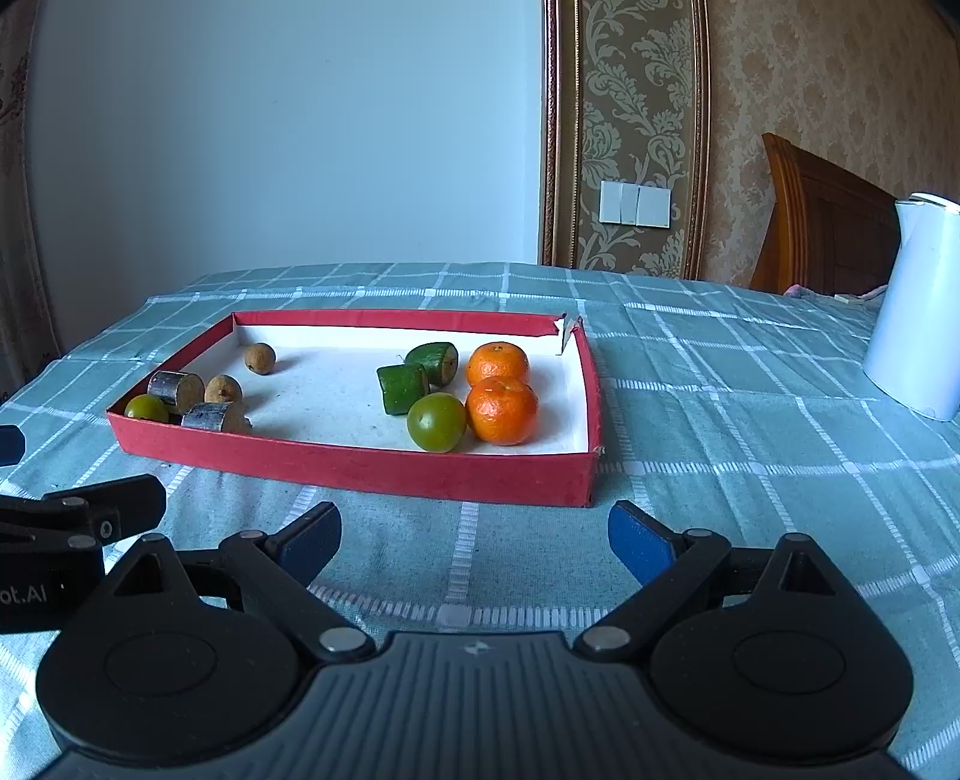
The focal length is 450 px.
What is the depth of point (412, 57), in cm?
69.9
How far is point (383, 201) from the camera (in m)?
0.843
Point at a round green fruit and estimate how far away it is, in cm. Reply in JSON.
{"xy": [438, 418], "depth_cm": 24.8}
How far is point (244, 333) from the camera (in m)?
0.391
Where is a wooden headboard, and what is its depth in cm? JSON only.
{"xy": [831, 239], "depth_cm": 90.5}
